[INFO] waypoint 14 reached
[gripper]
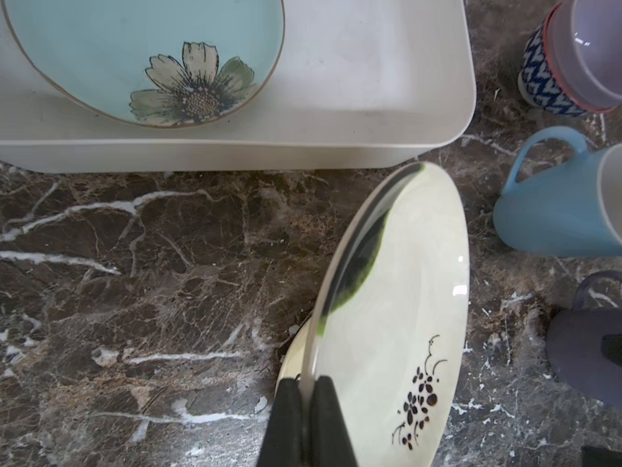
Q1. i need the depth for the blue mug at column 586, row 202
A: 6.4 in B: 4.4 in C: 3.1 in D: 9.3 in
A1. D: 9.3 in

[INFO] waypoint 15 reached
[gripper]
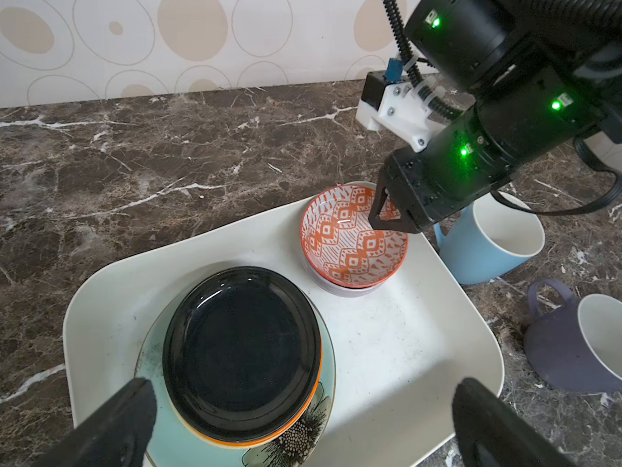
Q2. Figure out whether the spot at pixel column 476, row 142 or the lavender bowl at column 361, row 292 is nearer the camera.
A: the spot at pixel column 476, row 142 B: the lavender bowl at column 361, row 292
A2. A: the spot at pixel column 476, row 142

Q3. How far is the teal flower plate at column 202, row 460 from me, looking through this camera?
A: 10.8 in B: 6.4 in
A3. A: 10.8 in

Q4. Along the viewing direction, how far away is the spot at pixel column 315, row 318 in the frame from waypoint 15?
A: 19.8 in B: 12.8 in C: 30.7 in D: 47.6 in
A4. B: 12.8 in

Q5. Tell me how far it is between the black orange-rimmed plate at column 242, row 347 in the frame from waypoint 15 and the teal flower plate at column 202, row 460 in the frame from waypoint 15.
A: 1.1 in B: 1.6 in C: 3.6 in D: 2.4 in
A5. C: 3.6 in

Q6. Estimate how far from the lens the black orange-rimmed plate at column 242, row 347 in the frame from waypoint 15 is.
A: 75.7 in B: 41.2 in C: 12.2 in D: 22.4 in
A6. C: 12.2 in

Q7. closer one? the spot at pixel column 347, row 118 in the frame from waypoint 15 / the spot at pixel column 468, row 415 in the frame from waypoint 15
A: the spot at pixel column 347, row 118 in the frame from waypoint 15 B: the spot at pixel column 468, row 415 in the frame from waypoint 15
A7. B: the spot at pixel column 468, row 415 in the frame from waypoint 15

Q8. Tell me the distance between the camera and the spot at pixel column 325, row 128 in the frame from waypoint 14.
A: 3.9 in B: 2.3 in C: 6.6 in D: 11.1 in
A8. D: 11.1 in

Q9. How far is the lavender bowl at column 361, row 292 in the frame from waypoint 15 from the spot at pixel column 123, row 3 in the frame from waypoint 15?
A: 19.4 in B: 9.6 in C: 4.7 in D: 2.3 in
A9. A: 19.4 in

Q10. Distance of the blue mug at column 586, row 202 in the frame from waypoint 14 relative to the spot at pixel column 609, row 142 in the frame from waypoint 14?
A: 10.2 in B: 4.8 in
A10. A: 10.2 in

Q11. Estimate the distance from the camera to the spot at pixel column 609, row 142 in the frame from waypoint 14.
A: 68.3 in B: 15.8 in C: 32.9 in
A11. B: 15.8 in

